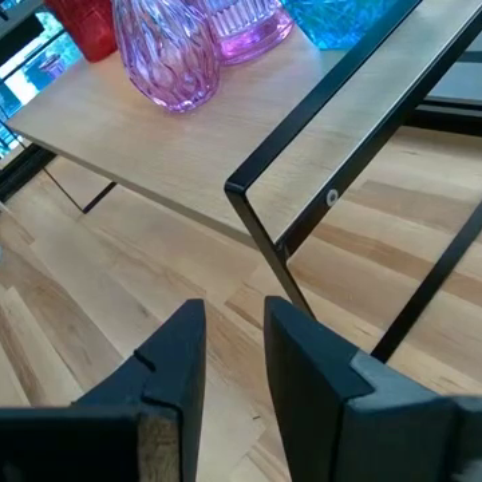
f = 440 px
Question: Were the wrist camera rolled upside down about its lens axis, would the teal-blue textured vase located at <335, 22> show up to the left or right of the red vase located at <97, 47>?
Answer: left

Question: Suppose an object were set at the exact midpoint of the taller purple vase located at <165, 38> and the teal-blue textured vase located at <335, 22>. Would it show up left of the taller purple vase located at <165, 38> in the image?
Answer: no

Question: To set a sponge in the same half of the image as the taller purple vase located at <165, 38>, should the robot put it in the left or right half?
Answer: left

Question: Suppose the taller purple vase located at <165, 38> and the red vase located at <97, 47> traded spots. Would the taller purple vase located at <165, 38> then be nearer the camera than the red vase located at <97, 47>?
Answer: no

